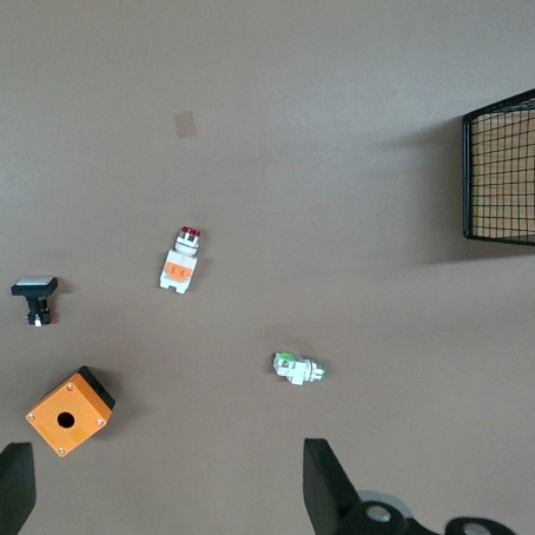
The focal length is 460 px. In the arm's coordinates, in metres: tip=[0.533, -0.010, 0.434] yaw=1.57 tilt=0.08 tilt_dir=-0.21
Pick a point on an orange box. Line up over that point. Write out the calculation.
Orange box: pixel (74, 411)
Spot straight below the gripper: (198, 271)
Offset right in the image ≈ -0.155 m
Offset up in the image ≈ -0.164 m
Image right, in the arm's axes = (cos(yaw), sin(yaw)) = (cos(1.57), sin(1.57)) = (0.001, 1.000)
Image up, in the arm's axes = (-sin(yaw), cos(yaw)) = (-1.000, 0.001)
Move = offset right × image right + offset up × image up = -0.155 × (0.001, 1.000) + (-0.164) × (-1.000, 0.001) = (0.164, -0.155) m
New position = tip + move = (0.533, -0.010) + (0.164, -0.155) = (0.697, -0.165) m
Distance to move = √(0.164² + (-0.155)²) = 0.226 m
Lined up to begin with (within 0.02 m)? 0.226 ≥ 0.02, so no
